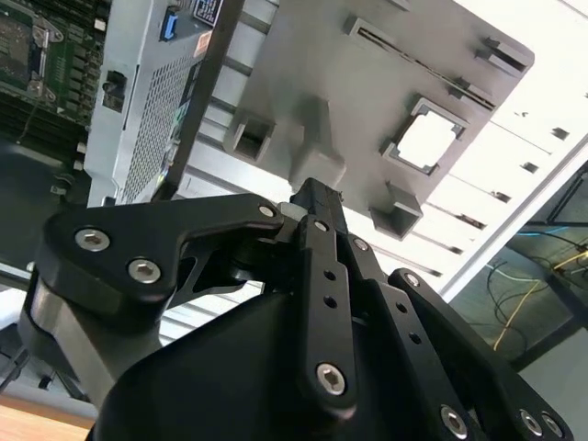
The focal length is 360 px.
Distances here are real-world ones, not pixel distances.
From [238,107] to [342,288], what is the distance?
0.951 feet

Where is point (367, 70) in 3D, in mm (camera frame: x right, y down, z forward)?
(67, -132, 322)

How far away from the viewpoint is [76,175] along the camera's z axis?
14.27 inches

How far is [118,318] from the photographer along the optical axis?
0.067 m

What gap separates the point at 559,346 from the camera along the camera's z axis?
1.640 meters

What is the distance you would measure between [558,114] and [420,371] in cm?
37.5

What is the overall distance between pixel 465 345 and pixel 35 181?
37.7 centimetres

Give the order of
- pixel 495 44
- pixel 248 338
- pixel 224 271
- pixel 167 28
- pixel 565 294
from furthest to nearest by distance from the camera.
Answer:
1. pixel 565 294
2. pixel 495 44
3. pixel 167 28
4. pixel 224 271
5. pixel 248 338

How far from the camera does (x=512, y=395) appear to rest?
0.273 ft

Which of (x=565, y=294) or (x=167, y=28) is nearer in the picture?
(x=167, y=28)

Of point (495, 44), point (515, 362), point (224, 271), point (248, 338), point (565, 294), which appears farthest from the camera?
point (515, 362)

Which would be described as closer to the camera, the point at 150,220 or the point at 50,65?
the point at 150,220

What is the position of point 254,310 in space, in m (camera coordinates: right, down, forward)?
(-0.008, 0.021, 0.081)

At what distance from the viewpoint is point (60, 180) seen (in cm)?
34.9

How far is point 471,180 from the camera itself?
38.1 cm

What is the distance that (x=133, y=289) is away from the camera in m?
0.066

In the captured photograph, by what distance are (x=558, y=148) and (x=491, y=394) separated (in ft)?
1.206

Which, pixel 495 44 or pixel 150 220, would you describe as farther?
pixel 495 44

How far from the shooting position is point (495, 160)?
368 millimetres

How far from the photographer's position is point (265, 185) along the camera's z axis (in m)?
0.392

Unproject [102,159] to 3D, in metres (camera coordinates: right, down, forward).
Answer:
(-0.105, -0.033, 0.199)

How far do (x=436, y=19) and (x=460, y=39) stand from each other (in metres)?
0.028

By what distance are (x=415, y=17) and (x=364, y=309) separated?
0.288m
